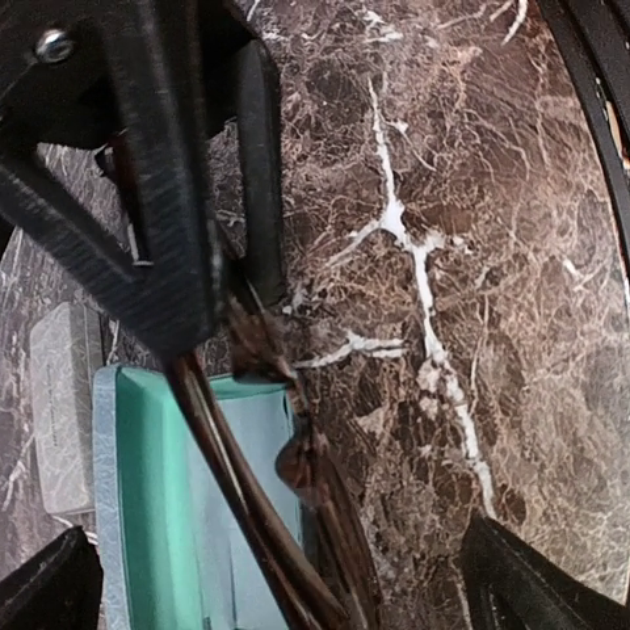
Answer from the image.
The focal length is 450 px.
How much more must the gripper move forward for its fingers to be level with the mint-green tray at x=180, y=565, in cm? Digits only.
7.4
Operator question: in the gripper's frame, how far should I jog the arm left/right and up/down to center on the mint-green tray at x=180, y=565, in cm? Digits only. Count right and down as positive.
-5.0, 11.4
